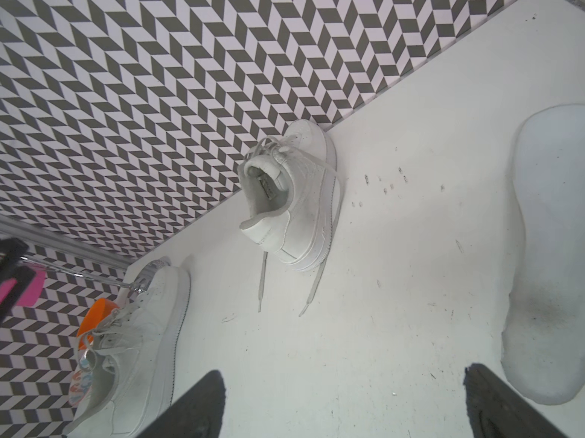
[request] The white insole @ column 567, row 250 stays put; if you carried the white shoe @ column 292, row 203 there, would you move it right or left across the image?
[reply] right
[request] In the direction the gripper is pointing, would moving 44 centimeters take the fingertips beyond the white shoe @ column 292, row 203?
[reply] yes
